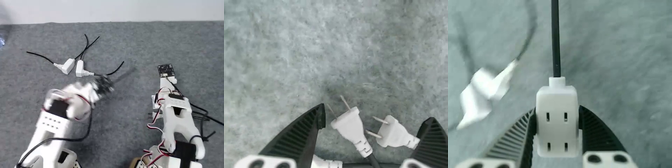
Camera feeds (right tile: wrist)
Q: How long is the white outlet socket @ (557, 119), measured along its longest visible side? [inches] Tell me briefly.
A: From one end to the other, the white outlet socket @ (557, 119) is roughly 2.4 inches.
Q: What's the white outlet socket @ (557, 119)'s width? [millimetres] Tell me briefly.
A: The real-world width of the white outlet socket @ (557, 119) is close to 32 millimetres.
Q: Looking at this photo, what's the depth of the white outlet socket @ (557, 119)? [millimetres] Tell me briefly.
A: The distance between the lens and the white outlet socket @ (557, 119) is 116 millimetres.
